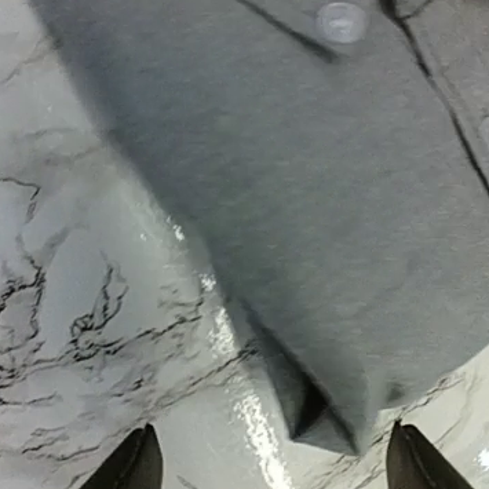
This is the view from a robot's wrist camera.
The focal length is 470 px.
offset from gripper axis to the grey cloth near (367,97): 2.3 centimetres right and 6.6 centimetres up
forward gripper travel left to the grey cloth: 5.2 centimetres
